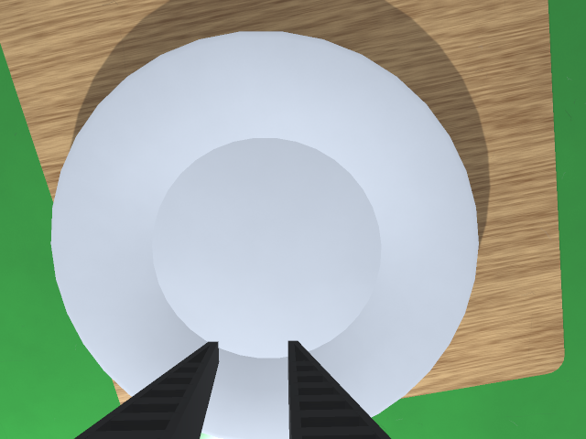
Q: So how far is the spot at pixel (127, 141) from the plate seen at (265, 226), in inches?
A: 3.6 inches.
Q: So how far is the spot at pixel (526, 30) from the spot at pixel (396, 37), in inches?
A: 2.9 inches.
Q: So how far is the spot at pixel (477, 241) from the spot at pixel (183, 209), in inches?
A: 6.9 inches.
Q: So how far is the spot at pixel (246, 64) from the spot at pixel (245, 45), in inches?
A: 0.4 inches.
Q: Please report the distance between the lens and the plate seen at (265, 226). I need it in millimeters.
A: 202 millimeters.
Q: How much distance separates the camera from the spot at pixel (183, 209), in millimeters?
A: 200 millimeters.
